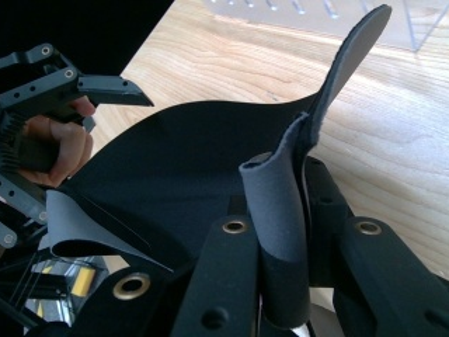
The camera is 8.0 inches above the table.
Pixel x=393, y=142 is 0.0 inches above the table.
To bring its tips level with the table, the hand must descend 4.4 inches.
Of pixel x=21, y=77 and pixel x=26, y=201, pixel x=21, y=77 is higher.
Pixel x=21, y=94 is 6.4 inches above the table.
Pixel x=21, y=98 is 6.3 inches above the table.
